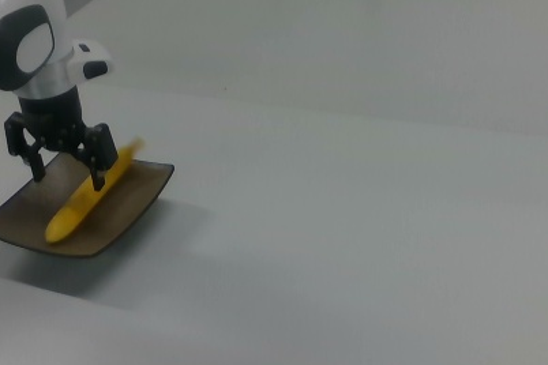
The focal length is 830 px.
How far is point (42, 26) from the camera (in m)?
0.94
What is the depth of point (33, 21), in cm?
92.6
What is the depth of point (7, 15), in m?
0.91
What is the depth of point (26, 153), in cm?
113.8
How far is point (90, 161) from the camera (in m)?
1.11
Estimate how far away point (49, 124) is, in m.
1.06
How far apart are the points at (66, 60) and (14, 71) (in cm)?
12.0
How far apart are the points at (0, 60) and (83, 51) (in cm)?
17.1
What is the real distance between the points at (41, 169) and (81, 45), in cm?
21.1
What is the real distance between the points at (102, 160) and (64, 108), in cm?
9.1
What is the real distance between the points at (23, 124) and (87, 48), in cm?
14.7
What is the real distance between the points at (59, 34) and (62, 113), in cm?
10.8
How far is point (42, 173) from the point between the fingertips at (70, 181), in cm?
4.5
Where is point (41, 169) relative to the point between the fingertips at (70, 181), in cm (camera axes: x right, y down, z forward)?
-4.2, -1.7, 0.7
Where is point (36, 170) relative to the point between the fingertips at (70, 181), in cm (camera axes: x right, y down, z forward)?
-4.6, -1.6, -0.8
